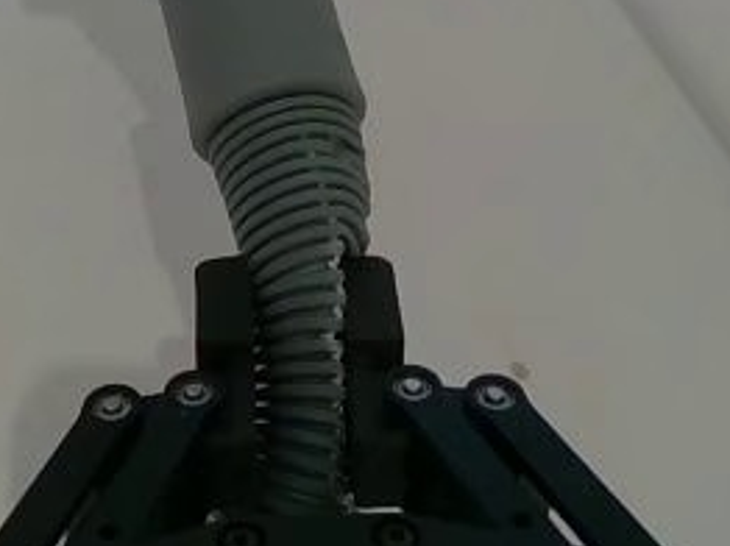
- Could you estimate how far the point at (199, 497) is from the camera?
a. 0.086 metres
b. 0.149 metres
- b. 0.149 metres
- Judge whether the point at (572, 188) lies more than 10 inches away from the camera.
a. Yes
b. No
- a. Yes
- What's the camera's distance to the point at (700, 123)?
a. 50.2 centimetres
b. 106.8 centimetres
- a. 50.2 centimetres
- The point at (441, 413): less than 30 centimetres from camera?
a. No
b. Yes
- b. Yes
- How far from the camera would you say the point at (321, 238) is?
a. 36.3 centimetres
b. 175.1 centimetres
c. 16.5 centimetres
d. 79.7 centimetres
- c. 16.5 centimetres
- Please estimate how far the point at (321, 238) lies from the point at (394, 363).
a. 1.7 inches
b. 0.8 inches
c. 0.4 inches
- b. 0.8 inches
